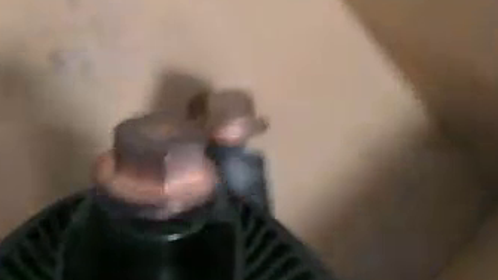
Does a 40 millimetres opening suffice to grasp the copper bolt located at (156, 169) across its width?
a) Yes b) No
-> a
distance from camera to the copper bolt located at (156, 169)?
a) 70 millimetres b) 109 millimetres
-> b
